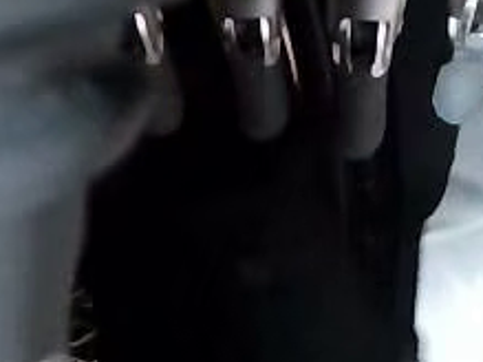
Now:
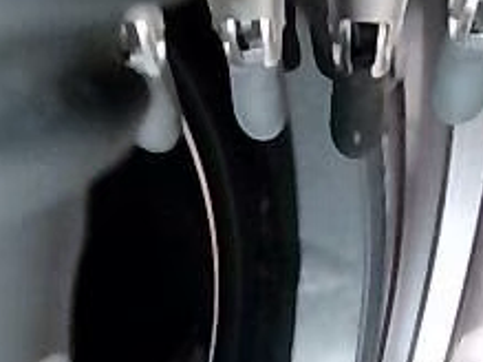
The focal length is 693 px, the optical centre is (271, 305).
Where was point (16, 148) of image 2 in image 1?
on the gripper
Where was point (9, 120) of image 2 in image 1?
on the gripper
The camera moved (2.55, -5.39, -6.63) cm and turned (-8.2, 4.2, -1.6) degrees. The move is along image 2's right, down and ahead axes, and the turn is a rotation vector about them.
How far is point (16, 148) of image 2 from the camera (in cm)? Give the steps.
Same point in image 1: it moves with the camera, so can't triangulate
Depth by eye ≈ 6.4 cm
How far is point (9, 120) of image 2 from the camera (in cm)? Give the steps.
Same point in image 1: it moves with the camera, so can't triangulate
Depth by eye ≈ 6.3 cm
